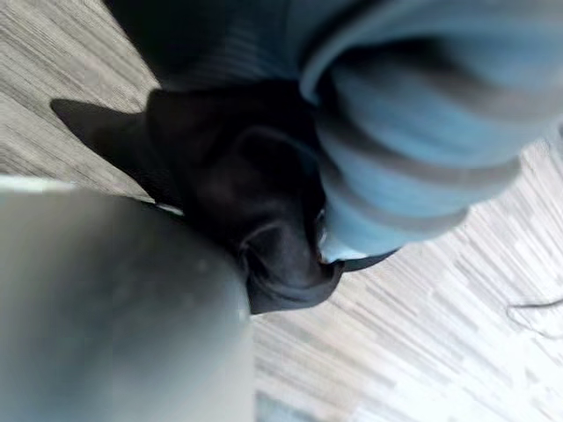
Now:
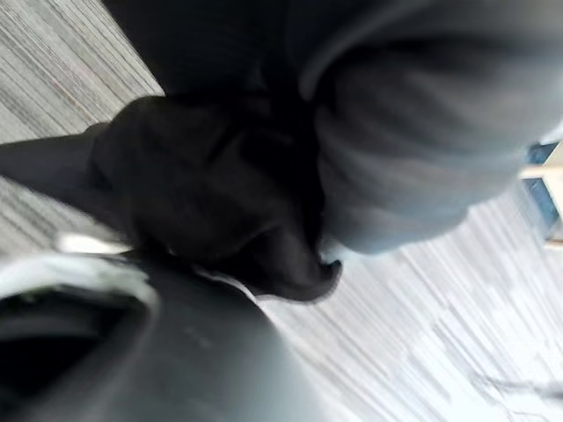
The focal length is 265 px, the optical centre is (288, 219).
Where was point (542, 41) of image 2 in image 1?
on the gripper
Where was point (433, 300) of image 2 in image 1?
[453, 238]
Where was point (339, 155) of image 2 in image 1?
on the gripper
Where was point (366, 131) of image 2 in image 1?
on the gripper
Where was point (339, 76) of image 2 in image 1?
on the gripper
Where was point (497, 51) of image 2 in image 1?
on the gripper
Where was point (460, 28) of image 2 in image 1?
on the gripper
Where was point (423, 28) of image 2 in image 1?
on the gripper
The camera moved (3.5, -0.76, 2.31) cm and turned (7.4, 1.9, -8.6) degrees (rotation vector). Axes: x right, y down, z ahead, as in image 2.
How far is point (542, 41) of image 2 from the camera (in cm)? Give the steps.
In image 1: it moves with the camera, so can't triangulate
Depth ≈ 5.3 cm
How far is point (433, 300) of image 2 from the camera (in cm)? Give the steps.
In image 1: (453, 238)
Lens distortion: small
With the camera's turn undone = (453, 238) rotated by (-7.4, -1.9, 8.6) degrees = (438, 296)
Shift in x = 438 - 433 = 5 px, too small to triangulate
Depth ≈ 118.1 cm
